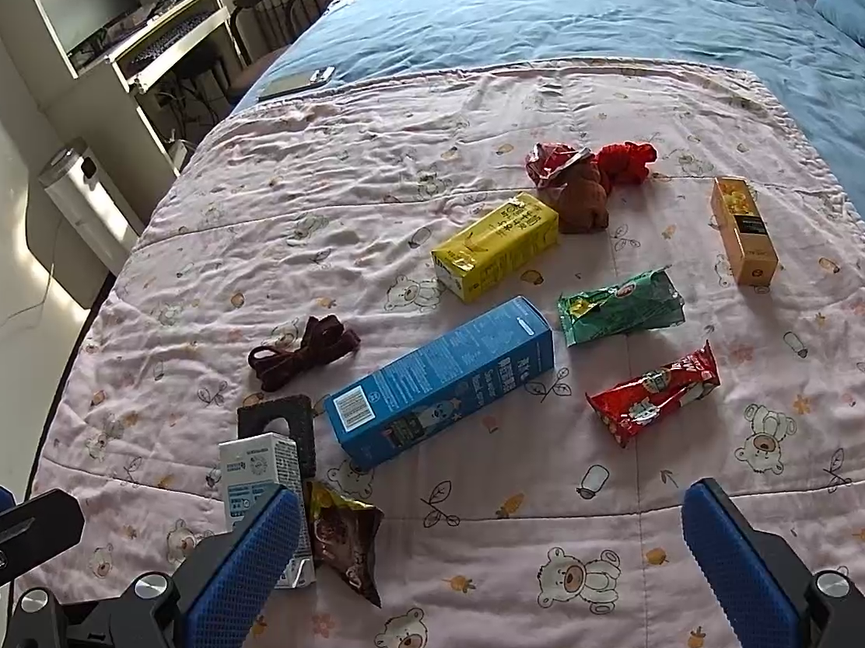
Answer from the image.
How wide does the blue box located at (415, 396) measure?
It's about 60mm across.

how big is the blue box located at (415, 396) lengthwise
175mm or so.

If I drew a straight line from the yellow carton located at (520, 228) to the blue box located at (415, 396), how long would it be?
Approximately 193mm.

